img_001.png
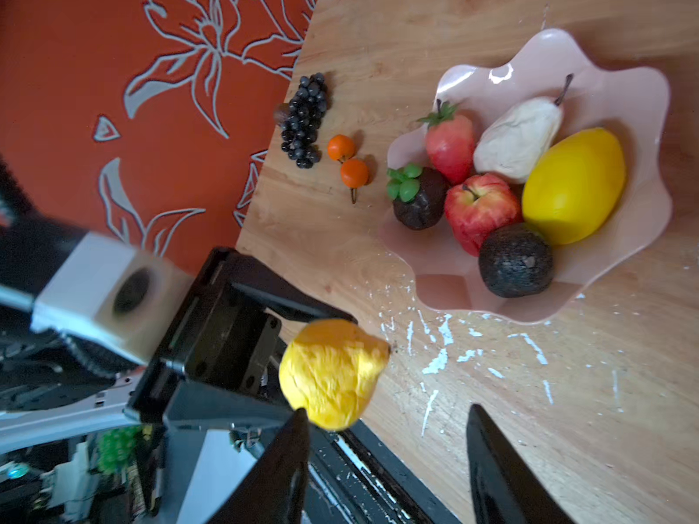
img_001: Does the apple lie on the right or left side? right
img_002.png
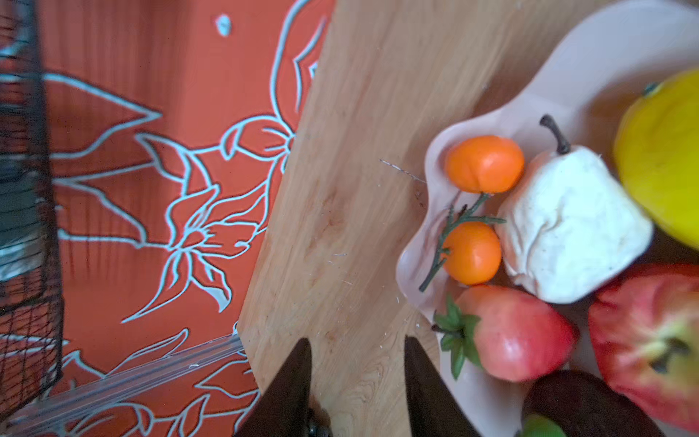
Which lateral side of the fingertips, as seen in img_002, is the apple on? right
